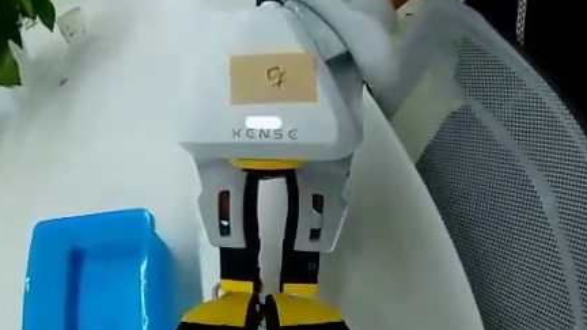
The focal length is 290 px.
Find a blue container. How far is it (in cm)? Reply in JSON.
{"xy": [108, 299], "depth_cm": 20.2}
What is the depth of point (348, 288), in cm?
20.3
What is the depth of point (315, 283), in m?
0.156
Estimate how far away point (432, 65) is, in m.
0.275
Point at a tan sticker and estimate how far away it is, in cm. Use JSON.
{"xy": [261, 78], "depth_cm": 8.1}
